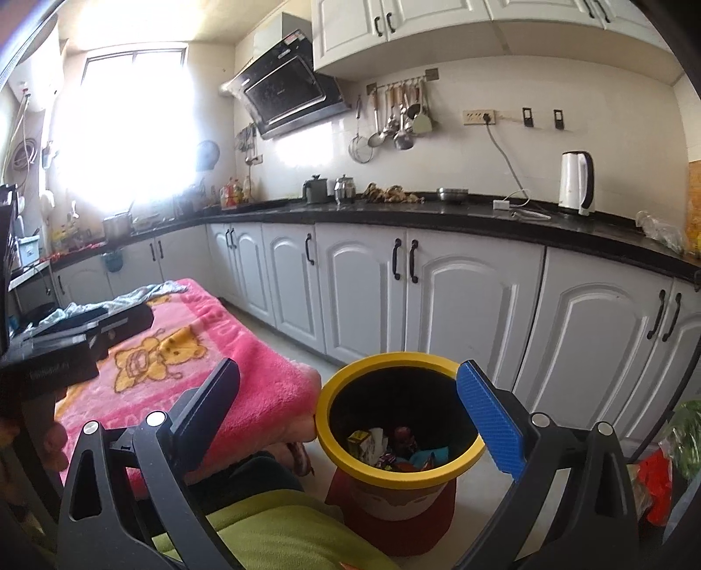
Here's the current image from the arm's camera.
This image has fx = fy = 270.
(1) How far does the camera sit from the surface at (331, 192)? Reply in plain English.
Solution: It's about 64.1 in away.
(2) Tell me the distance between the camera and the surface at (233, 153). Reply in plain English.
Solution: The depth is 89.3 in.
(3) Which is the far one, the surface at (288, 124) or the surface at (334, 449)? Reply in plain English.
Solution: I'd go with the surface at (288, 124).
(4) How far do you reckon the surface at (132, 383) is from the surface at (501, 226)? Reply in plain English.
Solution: About 32.4 in, straight-line.
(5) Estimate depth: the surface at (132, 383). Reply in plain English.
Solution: Estimated at 12.9 in.
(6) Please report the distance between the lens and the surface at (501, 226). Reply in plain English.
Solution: I'd estimate 21.6 in.
